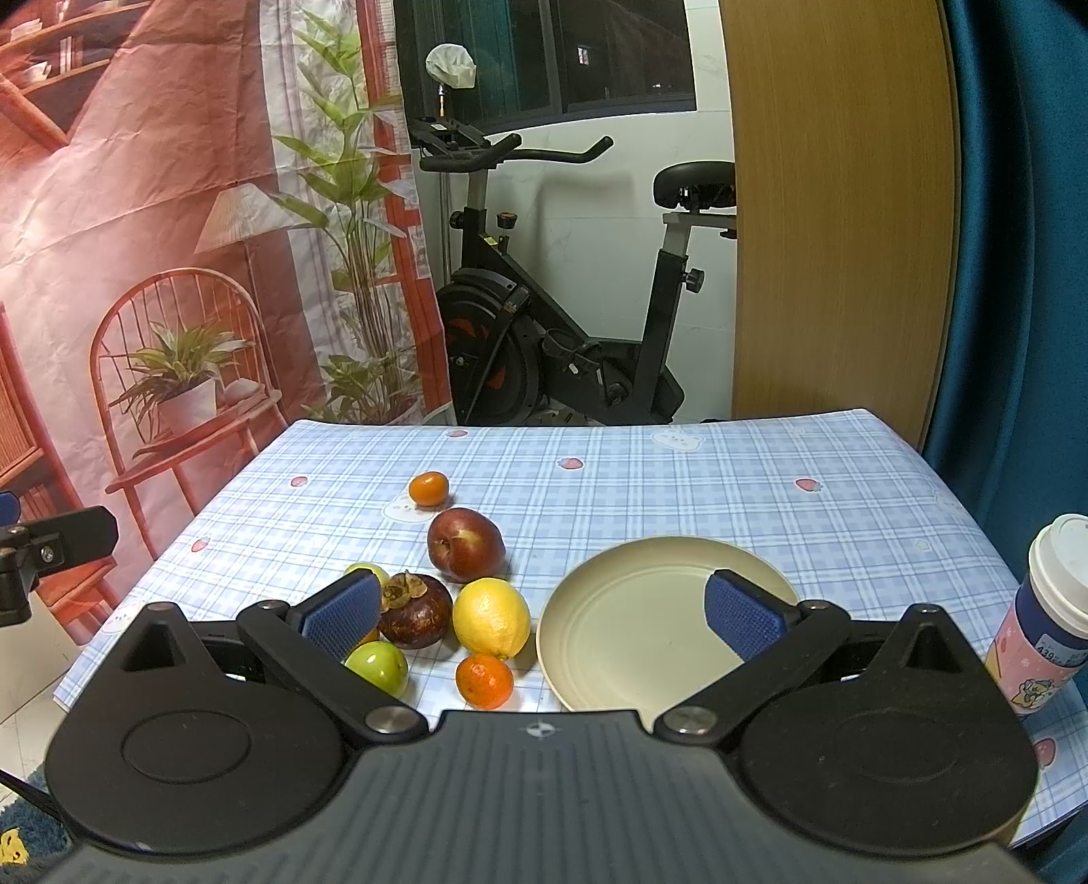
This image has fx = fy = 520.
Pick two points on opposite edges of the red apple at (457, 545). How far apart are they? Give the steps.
Actual size ≈ 6.1 cm
Endpoints: (428, 553), (501, 535)
Size in the image = √((501 − 428)² + (553 − 535)²) = 75 px
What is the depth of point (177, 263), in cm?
72.8
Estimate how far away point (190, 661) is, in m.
0.063
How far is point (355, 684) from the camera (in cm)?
7.0
